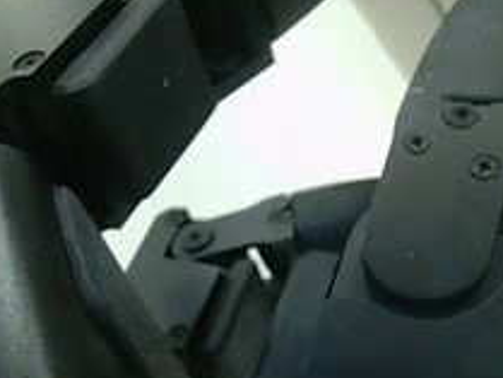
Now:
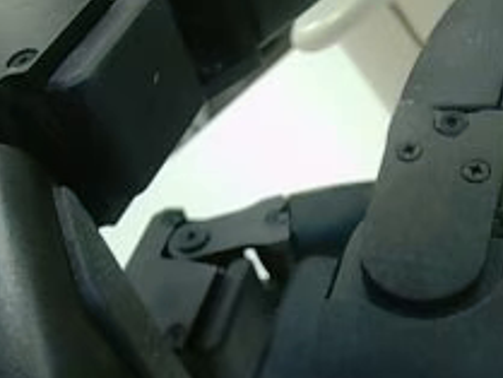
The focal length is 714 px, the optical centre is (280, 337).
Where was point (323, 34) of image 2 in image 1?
out of view
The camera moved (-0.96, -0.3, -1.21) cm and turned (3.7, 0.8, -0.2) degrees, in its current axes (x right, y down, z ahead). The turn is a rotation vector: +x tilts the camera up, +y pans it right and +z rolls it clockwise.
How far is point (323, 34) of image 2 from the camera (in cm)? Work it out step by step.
Match in image 1: out of view, so can't triangulate
Depth ≈ 17.7 cm
